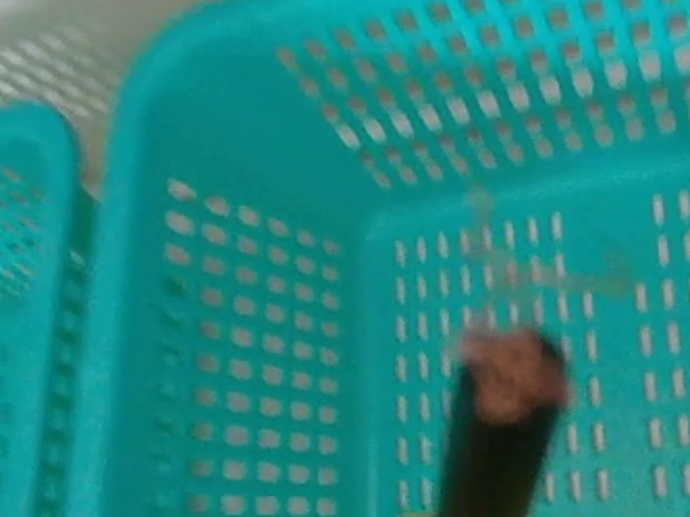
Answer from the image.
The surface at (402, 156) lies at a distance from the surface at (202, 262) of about 0.08 meters.
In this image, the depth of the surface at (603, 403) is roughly 0.26 meters.
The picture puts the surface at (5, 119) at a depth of 0.29 meters.
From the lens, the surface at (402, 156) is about 0.29 meters away.
